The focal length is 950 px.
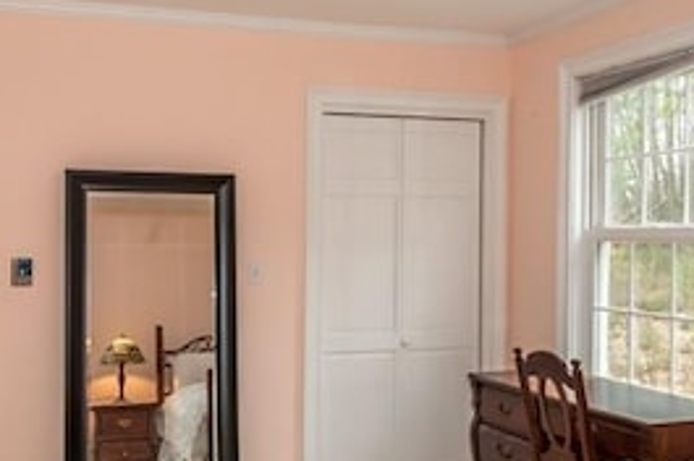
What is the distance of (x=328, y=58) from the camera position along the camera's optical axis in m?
4.71

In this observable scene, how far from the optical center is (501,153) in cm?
504

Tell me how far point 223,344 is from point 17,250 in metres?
1.02

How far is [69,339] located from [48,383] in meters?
0.28

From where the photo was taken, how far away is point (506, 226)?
504cm

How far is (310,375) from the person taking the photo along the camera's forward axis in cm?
463

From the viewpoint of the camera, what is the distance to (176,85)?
4402 mm

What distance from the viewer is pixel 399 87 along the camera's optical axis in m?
4.85

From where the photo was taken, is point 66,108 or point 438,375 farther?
point 438,375

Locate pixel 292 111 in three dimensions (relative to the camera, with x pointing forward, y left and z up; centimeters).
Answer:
(463, 27, 57)

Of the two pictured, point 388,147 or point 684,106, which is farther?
point 388,147

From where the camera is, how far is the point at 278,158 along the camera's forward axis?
4.60 metres

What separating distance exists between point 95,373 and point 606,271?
7.72ft

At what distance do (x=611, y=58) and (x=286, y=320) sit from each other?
73.9 inches

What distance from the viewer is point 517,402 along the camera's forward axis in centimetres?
390

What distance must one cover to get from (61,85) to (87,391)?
1.37 meters

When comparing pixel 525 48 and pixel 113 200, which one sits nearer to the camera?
pixel 113 200

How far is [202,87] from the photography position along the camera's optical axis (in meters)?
4.45

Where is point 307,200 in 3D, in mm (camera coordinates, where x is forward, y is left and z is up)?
(4639, 199, 144)

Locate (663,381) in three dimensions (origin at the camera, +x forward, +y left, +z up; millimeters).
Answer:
(4067, -1298, -628)

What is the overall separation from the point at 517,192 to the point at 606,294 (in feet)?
2.59
